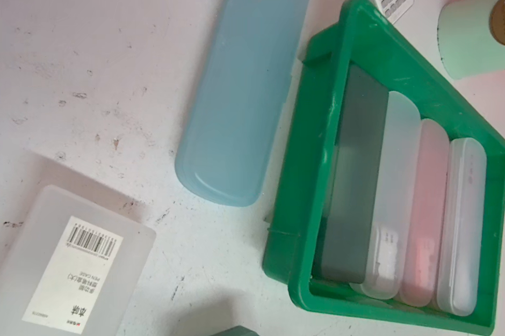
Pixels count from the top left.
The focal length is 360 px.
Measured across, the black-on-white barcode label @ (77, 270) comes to 31 millimetres.
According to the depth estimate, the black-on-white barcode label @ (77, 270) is 204 millimetres from the camera.
